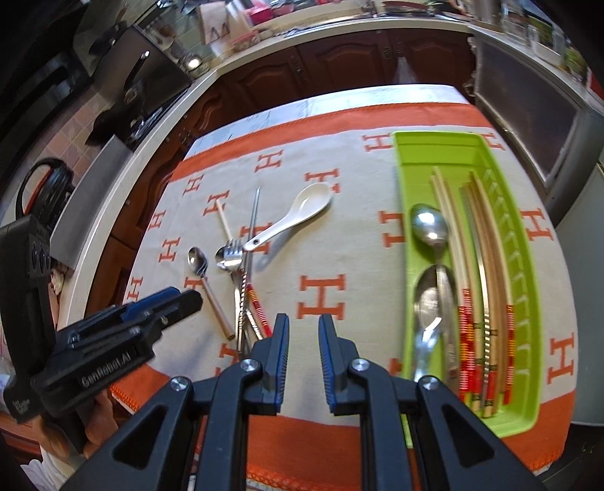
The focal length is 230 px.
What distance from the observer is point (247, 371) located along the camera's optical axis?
7.5cm

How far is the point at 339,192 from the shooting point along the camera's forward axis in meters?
0.267

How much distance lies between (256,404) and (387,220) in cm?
21.4

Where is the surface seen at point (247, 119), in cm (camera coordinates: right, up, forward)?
(-13.4, 34.0, 47.2)

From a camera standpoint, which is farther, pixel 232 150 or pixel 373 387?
pixel 232 150

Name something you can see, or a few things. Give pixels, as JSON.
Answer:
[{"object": "long lime plastic tray", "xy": [402, 178]}]

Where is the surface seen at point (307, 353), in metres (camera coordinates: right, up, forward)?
(0.004, -0.086, 0.199)

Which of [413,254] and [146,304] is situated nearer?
[146,304]

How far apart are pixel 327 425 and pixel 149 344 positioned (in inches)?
6.21

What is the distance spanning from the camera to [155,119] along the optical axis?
594mm

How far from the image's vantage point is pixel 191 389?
0.216 feet

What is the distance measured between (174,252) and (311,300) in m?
0.249

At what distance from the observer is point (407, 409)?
6.3cm

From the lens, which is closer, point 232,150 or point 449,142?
point 449,142

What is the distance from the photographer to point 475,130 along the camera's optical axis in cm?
23.8

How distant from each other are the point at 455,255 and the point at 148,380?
41.0cm

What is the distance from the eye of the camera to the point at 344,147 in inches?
11.87

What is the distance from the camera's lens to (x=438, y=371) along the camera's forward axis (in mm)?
150
